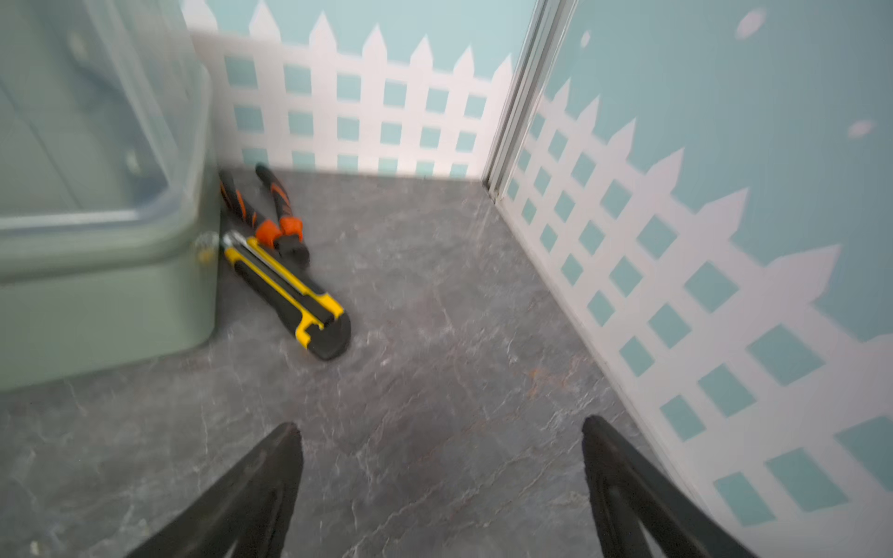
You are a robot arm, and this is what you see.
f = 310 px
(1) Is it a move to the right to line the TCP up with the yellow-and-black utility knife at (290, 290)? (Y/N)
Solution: N
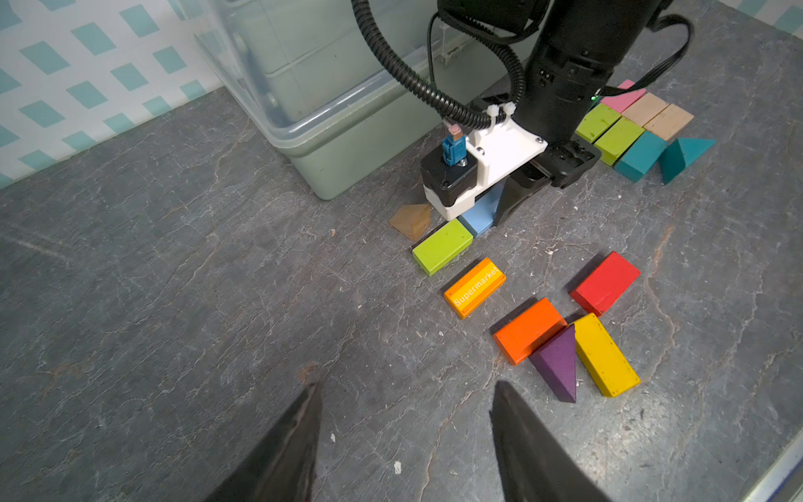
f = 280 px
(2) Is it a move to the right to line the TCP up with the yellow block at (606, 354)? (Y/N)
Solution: Y
